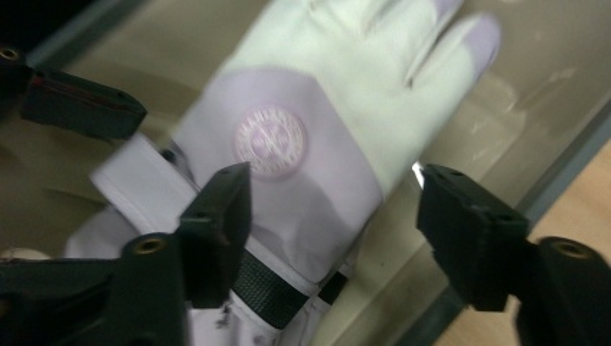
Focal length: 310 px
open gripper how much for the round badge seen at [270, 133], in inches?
approx. 1.1 in
